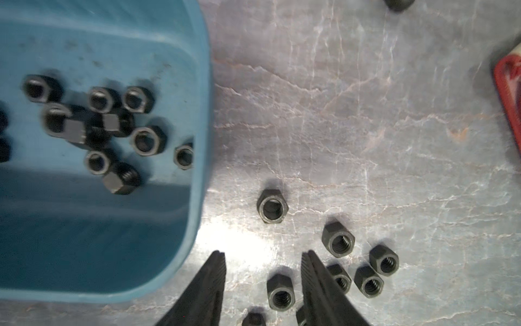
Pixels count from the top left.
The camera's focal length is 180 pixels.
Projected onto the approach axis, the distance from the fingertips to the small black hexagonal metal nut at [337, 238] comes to 53 mm.
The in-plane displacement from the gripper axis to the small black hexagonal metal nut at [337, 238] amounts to 66 mm to the right and 41 mm down.
